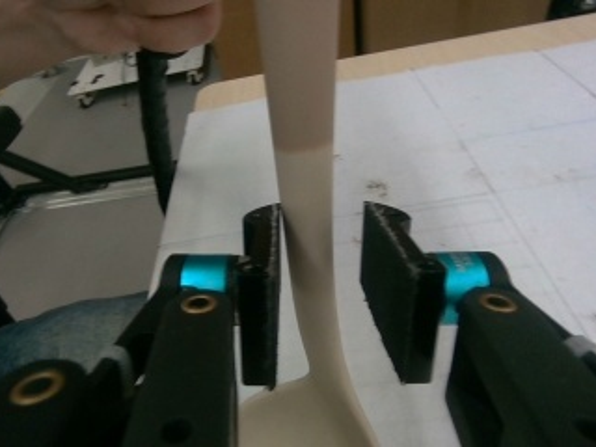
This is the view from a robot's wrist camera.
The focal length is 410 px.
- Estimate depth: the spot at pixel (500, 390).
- 0.05 meters.
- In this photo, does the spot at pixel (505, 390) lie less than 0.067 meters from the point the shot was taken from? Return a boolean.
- True
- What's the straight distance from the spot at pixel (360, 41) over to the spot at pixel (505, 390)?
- 1.99 meters.
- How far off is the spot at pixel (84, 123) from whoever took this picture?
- 1.83 meters.
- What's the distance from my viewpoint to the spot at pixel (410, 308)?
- 0.07 meters.
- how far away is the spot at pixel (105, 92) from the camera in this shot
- 2.06 meters.
